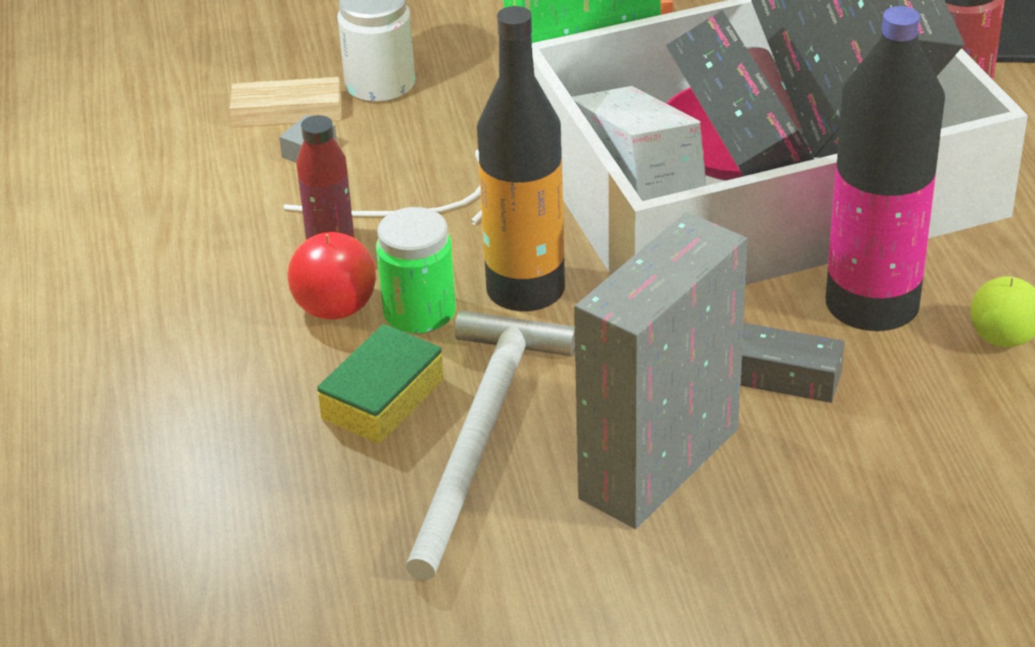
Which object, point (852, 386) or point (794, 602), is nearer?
point (794, 602)

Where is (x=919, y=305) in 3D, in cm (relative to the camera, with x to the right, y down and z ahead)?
(37.5, -1.7, 187.7)

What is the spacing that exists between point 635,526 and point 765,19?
57.6 centimetres

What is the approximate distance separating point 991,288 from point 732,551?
0.37 meters

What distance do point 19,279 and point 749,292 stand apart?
70.7 cm

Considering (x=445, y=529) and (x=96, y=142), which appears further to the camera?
(x=96, y=142)

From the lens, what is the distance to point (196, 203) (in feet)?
6.72

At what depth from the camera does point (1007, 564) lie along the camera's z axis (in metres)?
1.63

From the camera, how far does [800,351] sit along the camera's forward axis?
1.78m

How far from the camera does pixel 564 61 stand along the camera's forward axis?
2.05 metres

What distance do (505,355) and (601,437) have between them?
20.3cm

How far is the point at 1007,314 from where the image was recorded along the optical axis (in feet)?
5.89

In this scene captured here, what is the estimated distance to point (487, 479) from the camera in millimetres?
1728

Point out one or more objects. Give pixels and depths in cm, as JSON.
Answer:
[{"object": "jar", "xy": [416, 270], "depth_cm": 182.3}, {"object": "hammer", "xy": [480, 420], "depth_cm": 174.8}]

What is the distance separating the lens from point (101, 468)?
175.5cm

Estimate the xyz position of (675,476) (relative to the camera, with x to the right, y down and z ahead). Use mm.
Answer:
(133, 129, 1697)

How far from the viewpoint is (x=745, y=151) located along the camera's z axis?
184.7cm

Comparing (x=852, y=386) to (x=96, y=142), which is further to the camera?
(x=96, y=142)
